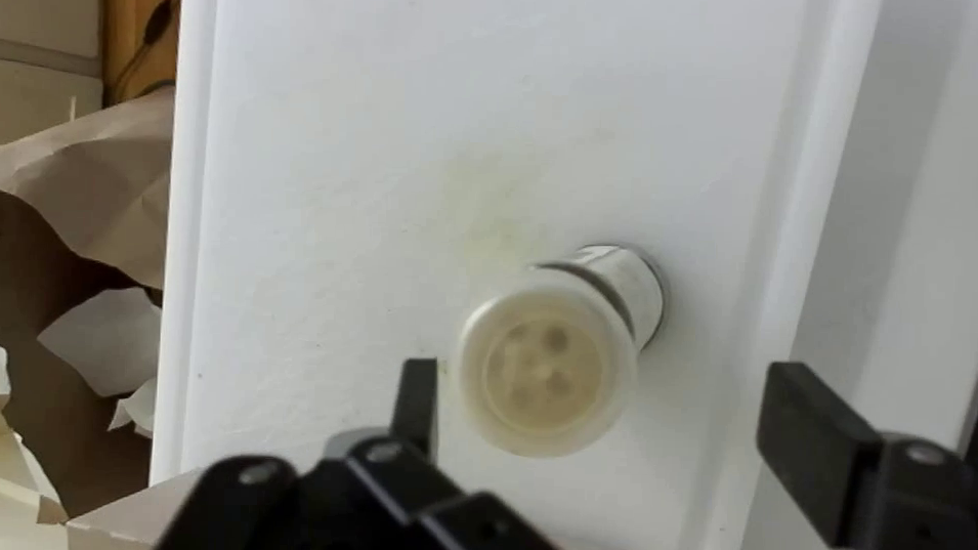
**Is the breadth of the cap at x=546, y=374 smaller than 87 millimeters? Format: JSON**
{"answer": true}

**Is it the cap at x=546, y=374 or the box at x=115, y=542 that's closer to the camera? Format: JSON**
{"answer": "cap"}

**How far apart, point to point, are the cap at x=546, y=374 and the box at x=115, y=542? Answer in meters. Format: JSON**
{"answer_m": 0.210}

